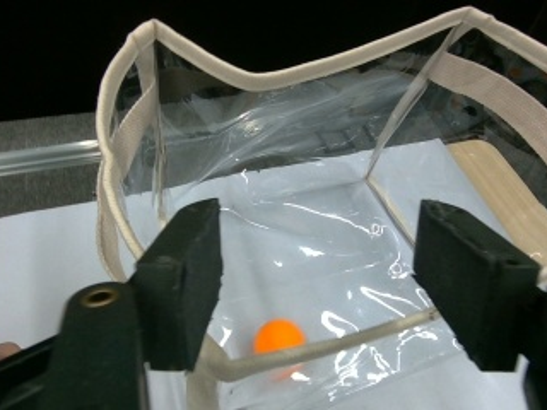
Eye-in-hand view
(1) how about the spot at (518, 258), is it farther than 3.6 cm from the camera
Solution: yes
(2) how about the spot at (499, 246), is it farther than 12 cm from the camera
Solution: no
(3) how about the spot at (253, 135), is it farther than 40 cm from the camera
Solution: no
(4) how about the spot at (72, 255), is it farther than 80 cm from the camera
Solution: no
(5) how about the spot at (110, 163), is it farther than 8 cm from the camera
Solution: yes
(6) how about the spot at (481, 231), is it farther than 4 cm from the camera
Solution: yes
